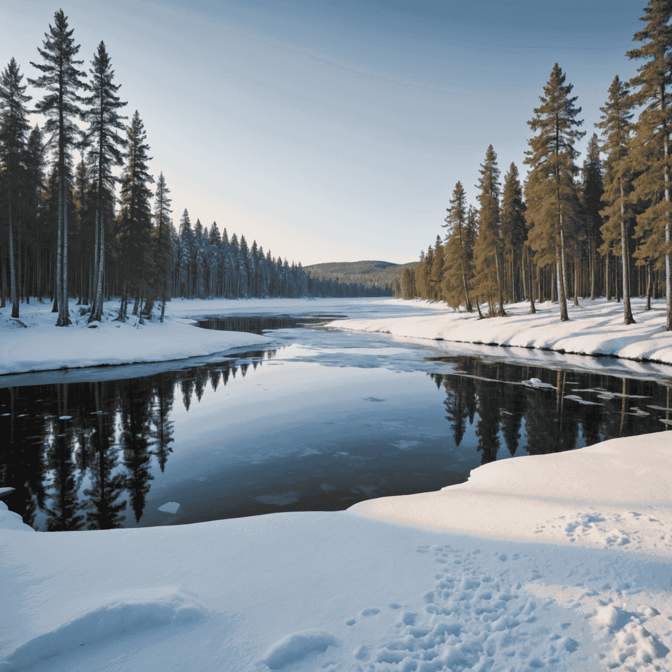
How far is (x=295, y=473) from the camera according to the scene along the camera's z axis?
705cm

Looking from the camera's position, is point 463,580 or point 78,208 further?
point 78,208

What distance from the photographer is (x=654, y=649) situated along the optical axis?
2436 mm

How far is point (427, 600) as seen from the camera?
298cm

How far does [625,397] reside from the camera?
41.4 ft

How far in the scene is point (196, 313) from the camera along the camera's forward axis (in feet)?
214

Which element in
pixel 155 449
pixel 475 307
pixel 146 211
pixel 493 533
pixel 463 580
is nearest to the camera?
pixel 463 580

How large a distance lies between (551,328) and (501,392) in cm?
1547

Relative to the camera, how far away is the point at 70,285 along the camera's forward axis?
50281 mm

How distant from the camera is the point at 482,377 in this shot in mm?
16375

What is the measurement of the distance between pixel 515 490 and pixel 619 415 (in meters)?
7.24

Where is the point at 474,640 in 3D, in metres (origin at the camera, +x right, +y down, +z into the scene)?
(0.93, 2.03, 2.56)

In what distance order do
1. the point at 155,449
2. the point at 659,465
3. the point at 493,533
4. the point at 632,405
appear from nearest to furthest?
the point at 493,533
the point at 659,465
the point at 155,449
the point at 632,405

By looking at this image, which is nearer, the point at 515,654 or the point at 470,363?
the point at 515,654

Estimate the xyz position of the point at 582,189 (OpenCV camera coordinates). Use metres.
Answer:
(25.73, -15.32, 40.16)

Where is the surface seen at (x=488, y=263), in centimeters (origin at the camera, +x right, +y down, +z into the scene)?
(1505, -715, 3797)

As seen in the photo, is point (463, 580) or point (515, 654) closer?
point (515, 654)

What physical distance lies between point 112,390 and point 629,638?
14798mm

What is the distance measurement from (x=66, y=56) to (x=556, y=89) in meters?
30.2

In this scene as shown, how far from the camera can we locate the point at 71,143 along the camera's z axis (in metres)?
22.5

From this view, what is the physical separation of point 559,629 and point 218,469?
6.04 metres

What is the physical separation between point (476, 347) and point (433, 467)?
21.7 m

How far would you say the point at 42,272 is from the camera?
4662 cm
